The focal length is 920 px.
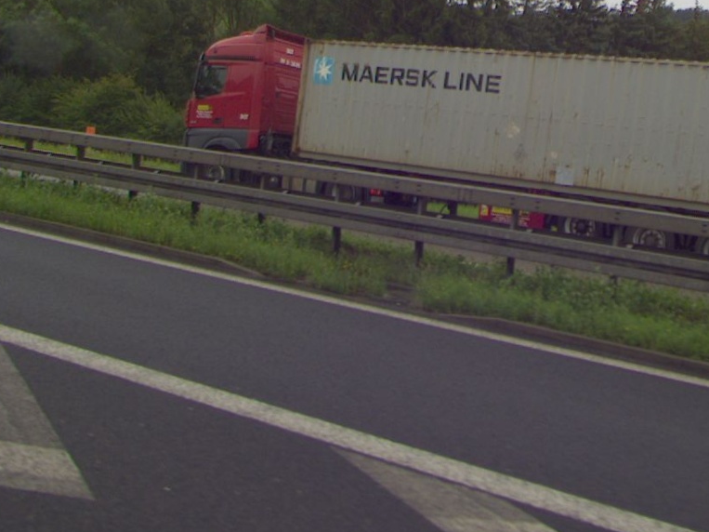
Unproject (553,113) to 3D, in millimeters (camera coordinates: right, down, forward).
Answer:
(3823, -2801, 17104)

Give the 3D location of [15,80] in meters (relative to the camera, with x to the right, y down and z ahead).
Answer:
(-23.08, -12.43, 66.20)

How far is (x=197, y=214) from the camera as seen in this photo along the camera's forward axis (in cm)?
1414

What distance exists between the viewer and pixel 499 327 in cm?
951

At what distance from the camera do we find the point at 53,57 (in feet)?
240

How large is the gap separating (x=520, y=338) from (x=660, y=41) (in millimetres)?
56375

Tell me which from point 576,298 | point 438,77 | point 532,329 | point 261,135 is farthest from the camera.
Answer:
point 261,135

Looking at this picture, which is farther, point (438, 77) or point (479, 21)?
point (479, 21)

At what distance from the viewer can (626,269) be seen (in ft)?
32.1

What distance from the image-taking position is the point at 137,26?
7565 cm

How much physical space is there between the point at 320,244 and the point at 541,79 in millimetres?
6756

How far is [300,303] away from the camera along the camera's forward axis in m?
9.52

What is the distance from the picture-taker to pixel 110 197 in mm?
16180

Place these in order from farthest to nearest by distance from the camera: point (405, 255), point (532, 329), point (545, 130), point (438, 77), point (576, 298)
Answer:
point (438, 77)
point (545, 130)
point (405, 255)
point (576, 298)
point (532, 329)

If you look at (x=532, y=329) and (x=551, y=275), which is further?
(x=551, y=275)

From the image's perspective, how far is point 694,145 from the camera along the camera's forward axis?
15573 mm

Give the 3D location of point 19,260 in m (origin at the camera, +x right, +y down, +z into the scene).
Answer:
(-3.48, -0.08, 10.29)

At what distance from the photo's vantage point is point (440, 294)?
1028 centimetres

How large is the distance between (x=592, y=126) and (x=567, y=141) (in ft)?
1.83

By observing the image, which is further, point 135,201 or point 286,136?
point 286,136

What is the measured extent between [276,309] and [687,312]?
14.6 ft

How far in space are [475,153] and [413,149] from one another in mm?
1482

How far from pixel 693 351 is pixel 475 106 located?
10.4 metres
